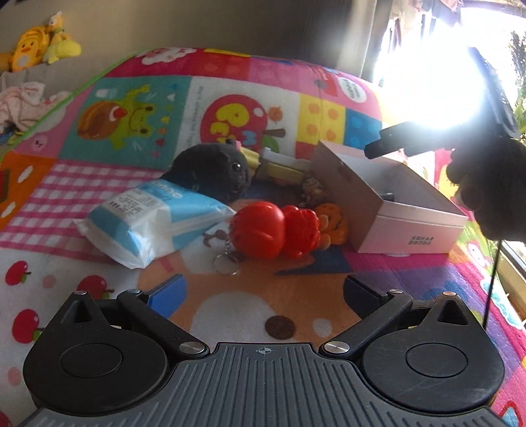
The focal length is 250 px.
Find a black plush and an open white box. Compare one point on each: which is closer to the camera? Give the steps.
Black plush: pixel (214, 171), depth ≈ 23.4 cm
Open white box: pixel (348, 184), depth ≈ 28.7 cm
Depths: 23.4 < 28.7
Closer: black plush
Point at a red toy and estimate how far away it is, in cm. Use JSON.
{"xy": [273, 230], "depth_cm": 20.0}
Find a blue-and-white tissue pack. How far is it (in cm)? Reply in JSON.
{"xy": [155, 220], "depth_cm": 17.4}
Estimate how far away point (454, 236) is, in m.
0.285
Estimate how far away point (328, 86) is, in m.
0.441
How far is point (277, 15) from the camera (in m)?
0.939
